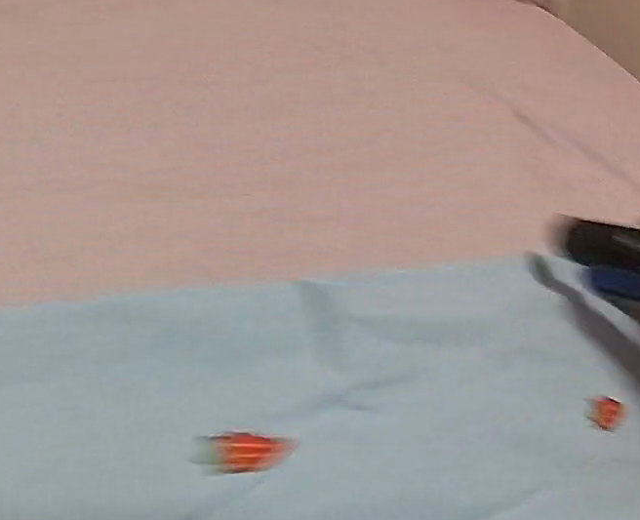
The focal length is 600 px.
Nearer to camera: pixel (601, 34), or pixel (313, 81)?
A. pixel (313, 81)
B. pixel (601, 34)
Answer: A.
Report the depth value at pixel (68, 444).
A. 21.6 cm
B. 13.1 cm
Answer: B.
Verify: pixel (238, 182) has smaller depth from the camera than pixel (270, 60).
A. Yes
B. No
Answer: A.
